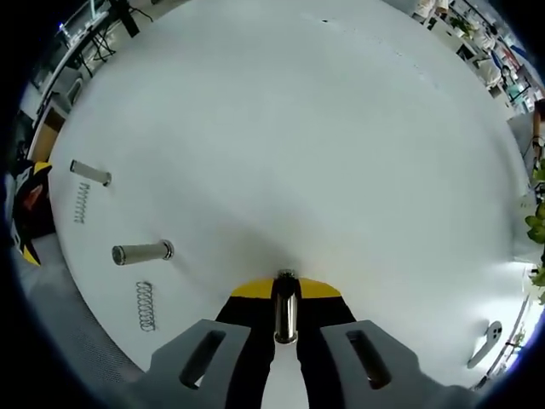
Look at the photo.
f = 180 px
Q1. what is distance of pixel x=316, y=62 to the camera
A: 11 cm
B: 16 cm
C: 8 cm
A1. B

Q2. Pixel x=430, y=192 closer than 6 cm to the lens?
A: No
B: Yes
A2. A

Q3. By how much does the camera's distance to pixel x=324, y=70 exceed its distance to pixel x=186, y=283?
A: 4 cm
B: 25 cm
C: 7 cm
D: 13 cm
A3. A

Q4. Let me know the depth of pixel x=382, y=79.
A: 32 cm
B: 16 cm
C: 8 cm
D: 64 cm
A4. B

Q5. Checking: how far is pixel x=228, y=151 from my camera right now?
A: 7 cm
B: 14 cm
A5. B

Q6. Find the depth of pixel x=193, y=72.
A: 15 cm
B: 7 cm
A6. A

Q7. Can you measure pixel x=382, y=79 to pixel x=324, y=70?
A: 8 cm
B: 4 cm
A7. A

